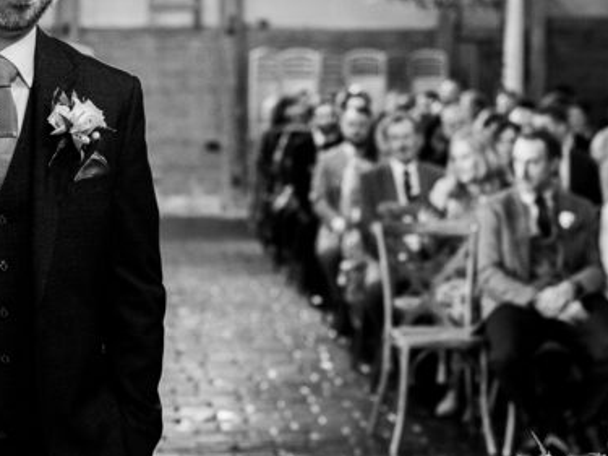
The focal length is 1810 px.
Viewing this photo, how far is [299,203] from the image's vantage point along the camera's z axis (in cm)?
1192

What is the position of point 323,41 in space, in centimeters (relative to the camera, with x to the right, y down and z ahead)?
(21, -203, 1962)

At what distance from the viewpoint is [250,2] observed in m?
19.7

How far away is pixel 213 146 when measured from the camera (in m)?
19.7

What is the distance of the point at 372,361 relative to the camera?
870 centimetres

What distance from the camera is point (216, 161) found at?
781 inches

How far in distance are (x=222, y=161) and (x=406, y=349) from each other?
13192mm

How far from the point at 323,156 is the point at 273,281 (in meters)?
2.36

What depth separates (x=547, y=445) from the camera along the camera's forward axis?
6.57m

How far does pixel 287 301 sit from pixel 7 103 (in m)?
9.00

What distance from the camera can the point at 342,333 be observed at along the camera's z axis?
9.60 m

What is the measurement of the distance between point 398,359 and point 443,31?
1140 centimetres

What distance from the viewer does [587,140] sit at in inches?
407

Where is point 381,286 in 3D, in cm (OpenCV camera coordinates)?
(35, 27, 823)

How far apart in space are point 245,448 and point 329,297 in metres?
3.57

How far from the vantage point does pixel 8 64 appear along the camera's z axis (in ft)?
7.65

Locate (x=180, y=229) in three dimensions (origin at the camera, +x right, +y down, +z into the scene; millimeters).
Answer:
(-1163, 15, 17050)
